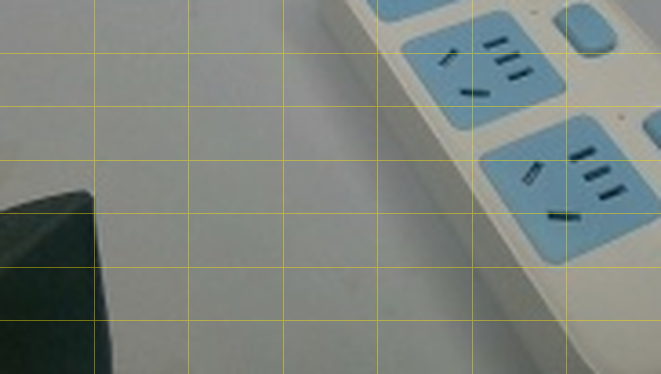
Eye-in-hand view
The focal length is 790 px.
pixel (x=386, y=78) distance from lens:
21.4 cm
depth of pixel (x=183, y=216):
22.0 cm
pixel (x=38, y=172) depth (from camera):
23.1 cm
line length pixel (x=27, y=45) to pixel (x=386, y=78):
12.1 cm
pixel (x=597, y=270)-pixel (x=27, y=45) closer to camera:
pixel (x=597, y=270)
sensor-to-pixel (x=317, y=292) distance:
20.4 cm
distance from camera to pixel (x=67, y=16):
26.7 cm
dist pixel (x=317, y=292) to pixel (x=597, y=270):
7.1 cm
